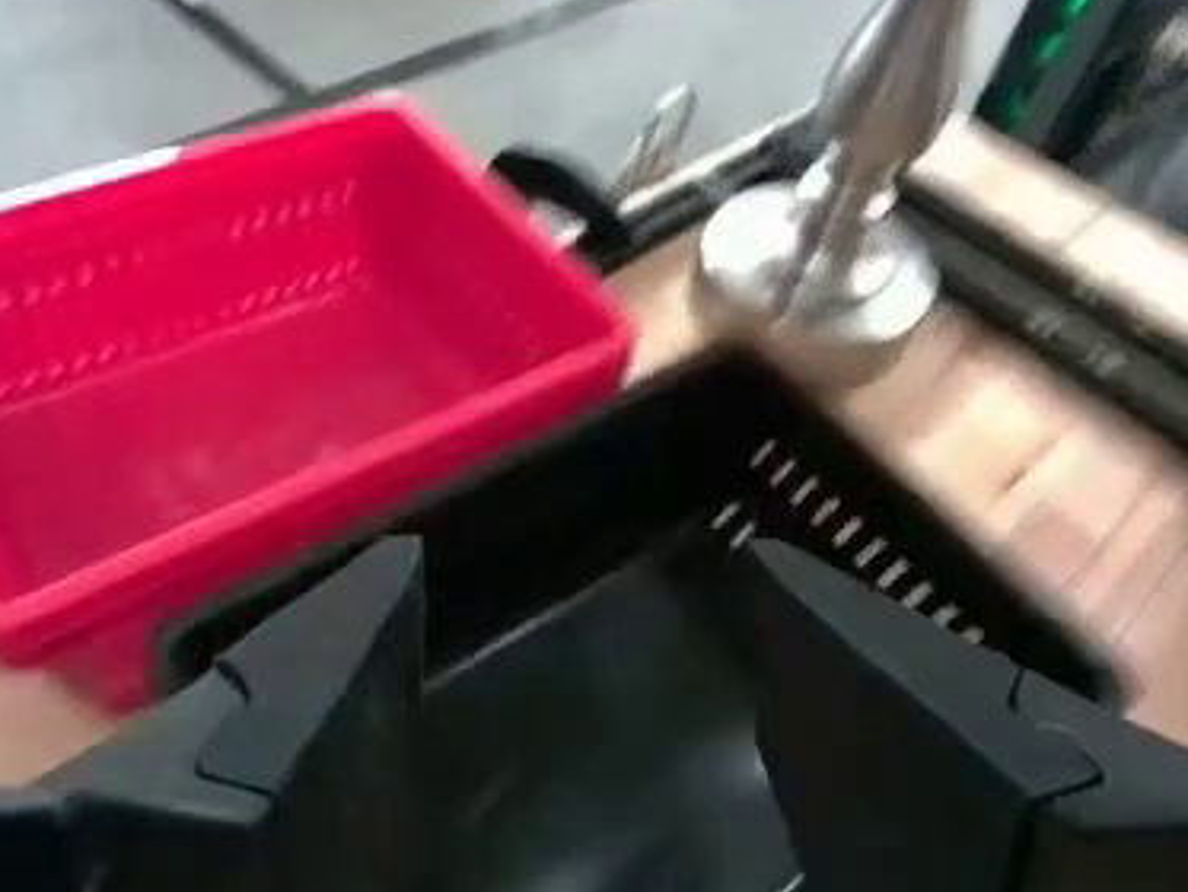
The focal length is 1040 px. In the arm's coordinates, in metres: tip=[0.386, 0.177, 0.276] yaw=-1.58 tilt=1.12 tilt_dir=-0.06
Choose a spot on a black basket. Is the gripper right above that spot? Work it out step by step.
Black basket: at (715, 460)
Going straight down, the gripper lands: below the picture
Gap right in the picture ≈ 0.054 m
Gap up in the picture ≈ 0.114 m
Picture right, in the arm's axes = (cos(yaw), sin(yaw)) = (cos(-1.58), sin(-1.58)) = (-0.009, -1.000)
Picture up, in the arm's axes = (-sin(yaw), cos(yaw)) = (1.000, -0.009)
Move = gap right × picture right + gap up × picture up = 0.054 × (-0.009, -1.000) + 0.114 × (1.000, -0.009) = (0.114, -0.055) m
New position = tip + move = (0.386, 0.177) + (0.114, -0.055) = (0.500, 0.122) m
Distance to move = √(0.114² + (-0.055)²) = 0.127 m
Lined up (within 0.02 m)? 0.127 ≥ 0.02, so no
